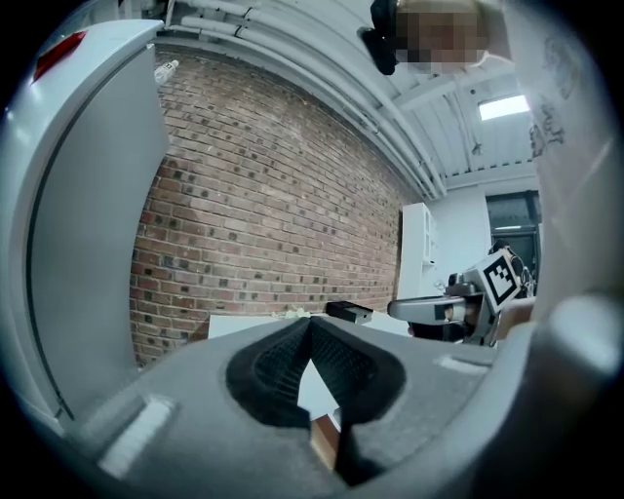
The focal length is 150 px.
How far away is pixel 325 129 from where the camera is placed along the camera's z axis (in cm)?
104.9

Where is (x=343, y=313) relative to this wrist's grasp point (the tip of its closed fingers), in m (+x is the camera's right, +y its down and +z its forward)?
(0.197, 0.368, 0.772)

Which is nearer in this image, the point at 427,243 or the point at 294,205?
the point at 294,205

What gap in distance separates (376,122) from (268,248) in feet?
5.304

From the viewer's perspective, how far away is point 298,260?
904mm

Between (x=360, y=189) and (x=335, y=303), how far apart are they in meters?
1.001

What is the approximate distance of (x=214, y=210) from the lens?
0.644 meters

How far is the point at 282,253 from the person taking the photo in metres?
0.845

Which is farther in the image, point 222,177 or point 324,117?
point 324,117

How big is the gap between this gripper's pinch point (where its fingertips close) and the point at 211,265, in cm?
72.1

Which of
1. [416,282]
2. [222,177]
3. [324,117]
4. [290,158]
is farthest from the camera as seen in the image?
[416,282]

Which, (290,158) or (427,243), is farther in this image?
(427,243)

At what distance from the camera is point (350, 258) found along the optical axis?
116.5 centimetres

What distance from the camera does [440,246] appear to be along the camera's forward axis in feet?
6.923

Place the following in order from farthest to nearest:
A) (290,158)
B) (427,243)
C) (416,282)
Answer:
1. (427,243)
2. (416,282)
3. (290,158)

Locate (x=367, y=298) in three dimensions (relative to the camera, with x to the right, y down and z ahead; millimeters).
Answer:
(522, 485, 1297)

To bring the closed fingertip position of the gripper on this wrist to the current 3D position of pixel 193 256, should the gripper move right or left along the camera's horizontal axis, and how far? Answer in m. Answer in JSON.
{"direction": "left", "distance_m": 0.563}

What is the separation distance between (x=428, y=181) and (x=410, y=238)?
3.888 ft

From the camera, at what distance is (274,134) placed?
809 millimetres

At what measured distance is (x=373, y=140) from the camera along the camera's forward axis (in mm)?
1452

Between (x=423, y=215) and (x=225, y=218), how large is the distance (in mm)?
1891

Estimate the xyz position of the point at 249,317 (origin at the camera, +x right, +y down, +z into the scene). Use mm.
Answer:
(-335, 378, 718)

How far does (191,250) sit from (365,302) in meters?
1.365

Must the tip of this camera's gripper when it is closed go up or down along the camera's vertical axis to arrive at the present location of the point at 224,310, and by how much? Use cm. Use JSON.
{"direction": "down", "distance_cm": 27.1}

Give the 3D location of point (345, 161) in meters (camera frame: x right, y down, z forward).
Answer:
(0.299, -0.753, 1.169)

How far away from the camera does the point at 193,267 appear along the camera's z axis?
58.7 centimetres

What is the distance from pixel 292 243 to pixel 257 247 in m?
0.213
